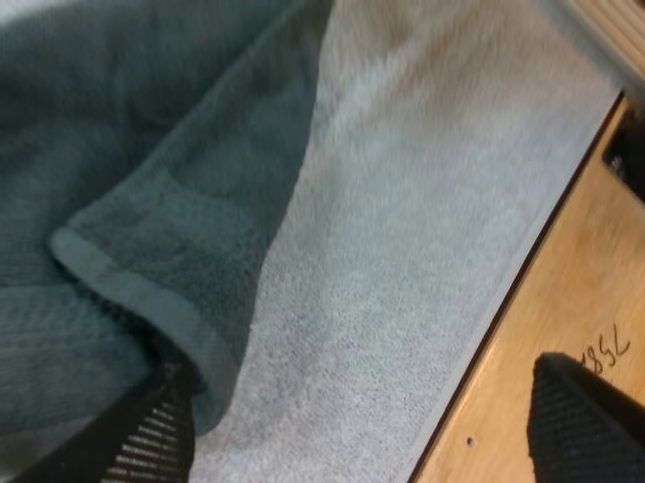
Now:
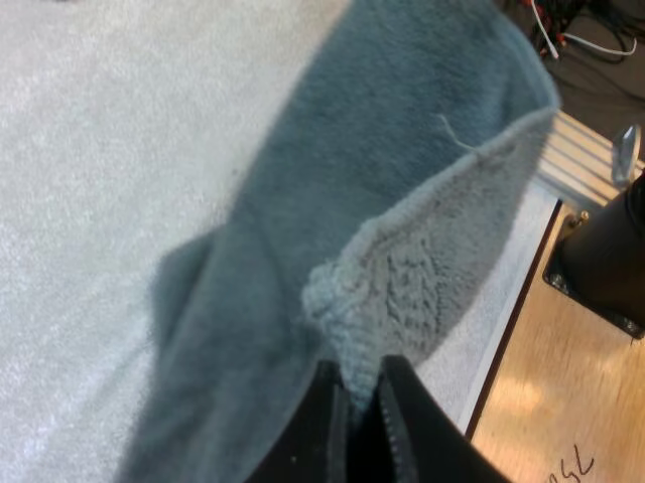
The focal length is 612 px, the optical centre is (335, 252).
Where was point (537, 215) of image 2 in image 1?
[602, 97]
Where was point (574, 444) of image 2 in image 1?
[614, 323]
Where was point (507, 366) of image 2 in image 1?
[559, 233]
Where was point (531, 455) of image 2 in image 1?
[573, 323]
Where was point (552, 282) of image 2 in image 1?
[612, 162]
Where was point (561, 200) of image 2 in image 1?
[624, 91]
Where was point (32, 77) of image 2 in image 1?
out of view
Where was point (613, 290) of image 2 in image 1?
out of view
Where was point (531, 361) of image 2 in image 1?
[582, 234]
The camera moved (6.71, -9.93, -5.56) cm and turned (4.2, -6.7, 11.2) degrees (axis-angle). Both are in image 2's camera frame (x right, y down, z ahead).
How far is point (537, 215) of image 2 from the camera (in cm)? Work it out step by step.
In image 1: (602, 97)
Lens distortion: small
Corrected for the turn = (602, 97) rotated by (-4.2, 6.7, -11.2) degrees = (652, 79)
Disparity in y = 79 - 215 = -136 px
Pixels from centre = 79 - 252 = -173 px
Depth = (focal length × move down - pixels from centre × move ahead) / disparity = (612 × (-9.93) - (-173) × (-5.56)) / (-136) = (-6077.16 - 961.88) / (-136) = -7039.04 / (-136) = 51.8 cm
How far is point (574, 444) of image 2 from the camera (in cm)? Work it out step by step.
In image 1: (614, 323)
Lens distortion: small
Corrected for the turn = (614, 323) rotated by (-4.2, 6.7, -11.2) degrees = (722, 308)
Disparity in x = 722 - 574 = 148 px
Pixels from centre = 722 - 335 = 387 px
Depth = (focal length × move right - pixels from centre × move ahead) / disparity = (612 × 6.71 - 387 × (-5.56)) / 148 = (4106.52 - (-2151.72)) / 148 = 6258.24 / 148 = 42.3 cm
